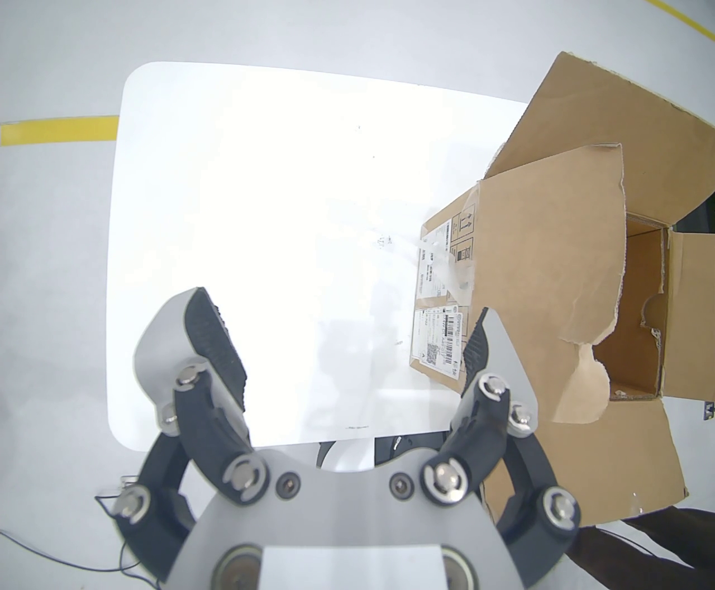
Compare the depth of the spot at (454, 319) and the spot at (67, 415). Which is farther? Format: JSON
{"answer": "spot at (67, 415)"}
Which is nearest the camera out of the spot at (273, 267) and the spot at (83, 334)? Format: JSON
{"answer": "spot at (273, 267)"}
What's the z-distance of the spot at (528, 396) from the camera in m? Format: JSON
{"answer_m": 0.084}
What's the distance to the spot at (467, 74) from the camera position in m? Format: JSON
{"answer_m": 1.180}
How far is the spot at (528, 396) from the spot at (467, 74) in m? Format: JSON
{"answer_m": 1.612}
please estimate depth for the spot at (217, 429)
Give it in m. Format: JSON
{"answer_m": 0.071}
